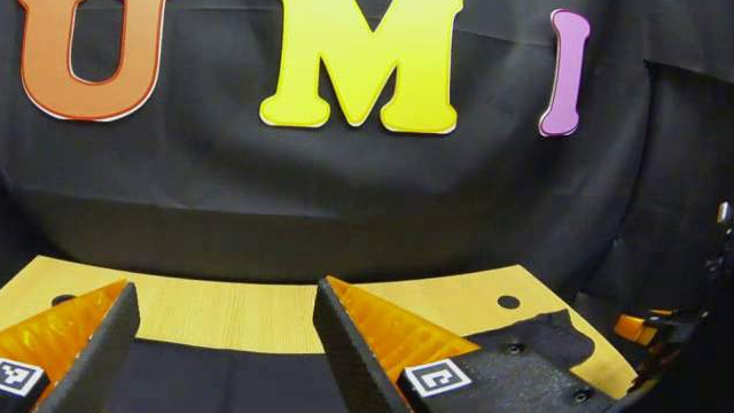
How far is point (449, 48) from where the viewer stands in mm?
577

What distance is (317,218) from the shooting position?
62.9 cm

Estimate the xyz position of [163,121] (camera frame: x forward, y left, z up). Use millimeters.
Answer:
(488, 312, 147)

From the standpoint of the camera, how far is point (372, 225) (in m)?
0.68

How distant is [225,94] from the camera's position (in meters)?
0.50

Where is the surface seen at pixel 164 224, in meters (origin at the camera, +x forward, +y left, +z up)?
(0.561, 0.340, -0.045)

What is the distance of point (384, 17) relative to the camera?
1.714 feet

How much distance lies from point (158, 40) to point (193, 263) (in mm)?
454

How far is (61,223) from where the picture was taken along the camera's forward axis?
0.50m

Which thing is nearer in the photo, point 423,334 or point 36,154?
point 423,334

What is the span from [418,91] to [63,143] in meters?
0.61

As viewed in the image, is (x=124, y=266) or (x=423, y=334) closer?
(x=423, y=334)

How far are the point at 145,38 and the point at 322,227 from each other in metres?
0.47

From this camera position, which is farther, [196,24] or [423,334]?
[196,24]

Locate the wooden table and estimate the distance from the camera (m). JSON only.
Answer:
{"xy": [240, 316], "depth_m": 0.566}

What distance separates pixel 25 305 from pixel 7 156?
12.47 inches

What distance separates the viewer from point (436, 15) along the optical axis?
1.798ft

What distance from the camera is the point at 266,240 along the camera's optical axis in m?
0.63
